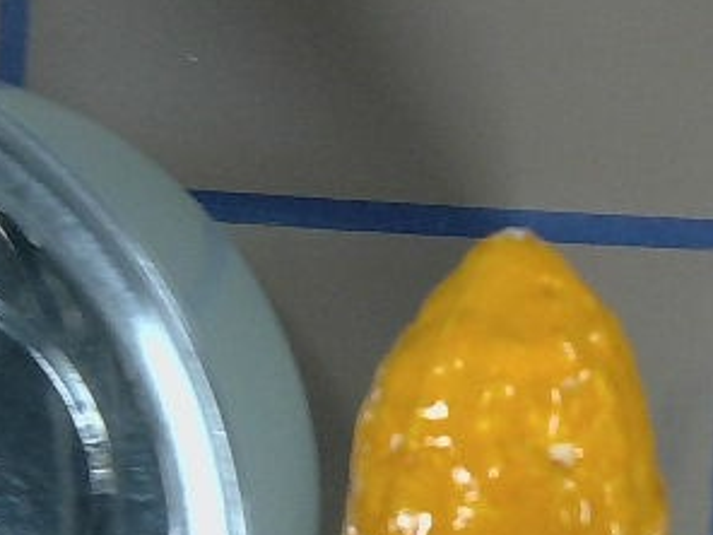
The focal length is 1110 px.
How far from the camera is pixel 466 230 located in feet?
1.187

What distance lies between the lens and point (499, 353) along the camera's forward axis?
5.42 inches

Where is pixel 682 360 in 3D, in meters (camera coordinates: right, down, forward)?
(0.106, 0.030, 0.356)

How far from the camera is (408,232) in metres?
0.362

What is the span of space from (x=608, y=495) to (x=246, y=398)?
140mm

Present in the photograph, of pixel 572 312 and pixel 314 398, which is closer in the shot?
pixel 572 312

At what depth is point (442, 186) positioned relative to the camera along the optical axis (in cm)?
36.2

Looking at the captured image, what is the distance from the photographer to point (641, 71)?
0.359 metres

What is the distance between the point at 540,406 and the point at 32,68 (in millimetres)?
281

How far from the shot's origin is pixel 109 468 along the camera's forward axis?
1.083 ft

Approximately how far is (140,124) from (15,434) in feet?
0.350

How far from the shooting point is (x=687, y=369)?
14.02 inches

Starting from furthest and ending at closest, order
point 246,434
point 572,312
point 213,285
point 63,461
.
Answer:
point 63,461, point 213,285, point 246,434, point 572,312

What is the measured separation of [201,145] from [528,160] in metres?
0.106

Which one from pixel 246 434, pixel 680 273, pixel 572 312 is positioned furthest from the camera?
pixel 680 273

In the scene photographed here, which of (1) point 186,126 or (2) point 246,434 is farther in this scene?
(1) point 186,126

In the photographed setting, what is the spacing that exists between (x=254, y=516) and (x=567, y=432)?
120 millimetres

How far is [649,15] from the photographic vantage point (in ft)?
1.178

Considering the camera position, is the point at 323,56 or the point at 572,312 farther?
the point at 323,56

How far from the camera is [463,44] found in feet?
1.190

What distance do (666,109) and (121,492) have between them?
208mm

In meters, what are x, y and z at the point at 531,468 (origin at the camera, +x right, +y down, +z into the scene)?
(0.021, 0.024, 0.130)

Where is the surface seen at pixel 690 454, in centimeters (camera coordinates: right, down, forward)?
(10.9, 6.1, 35.6)
